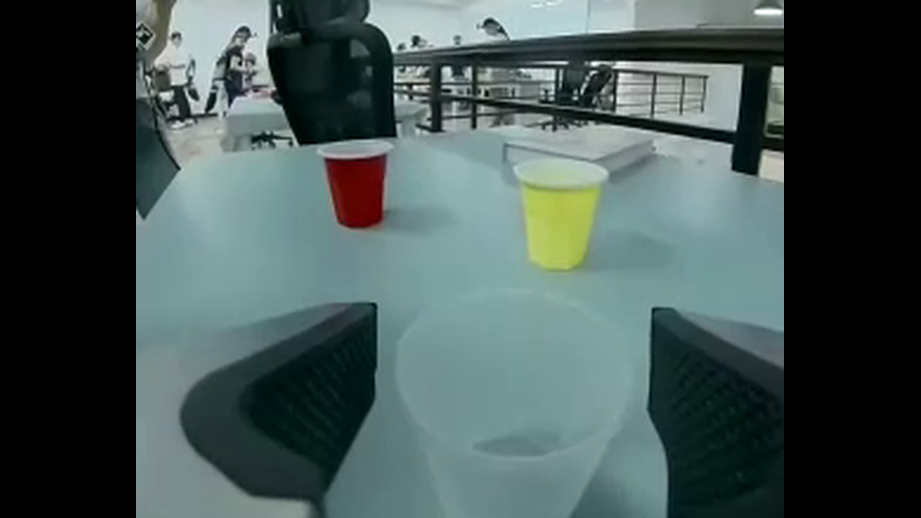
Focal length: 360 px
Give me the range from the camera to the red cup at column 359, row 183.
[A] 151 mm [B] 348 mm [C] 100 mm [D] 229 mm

[B] 348 mm

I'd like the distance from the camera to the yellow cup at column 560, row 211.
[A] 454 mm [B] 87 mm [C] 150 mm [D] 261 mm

[D] 261 mm

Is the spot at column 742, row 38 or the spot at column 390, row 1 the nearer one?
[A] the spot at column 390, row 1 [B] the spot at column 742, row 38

[B] the spot at column 742, row 38

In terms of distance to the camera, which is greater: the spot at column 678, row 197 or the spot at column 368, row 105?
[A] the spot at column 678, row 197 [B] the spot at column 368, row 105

[B] the spot at column 368, row 105

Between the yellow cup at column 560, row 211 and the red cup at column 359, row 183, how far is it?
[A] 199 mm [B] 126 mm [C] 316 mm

[A] 199 mm

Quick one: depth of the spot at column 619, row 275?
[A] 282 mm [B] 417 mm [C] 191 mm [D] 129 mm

[A] 282 mm

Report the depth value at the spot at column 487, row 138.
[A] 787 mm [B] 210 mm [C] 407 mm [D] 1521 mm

[A] 787 mm

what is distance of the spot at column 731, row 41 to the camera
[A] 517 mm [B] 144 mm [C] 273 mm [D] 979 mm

[A] 517 mm

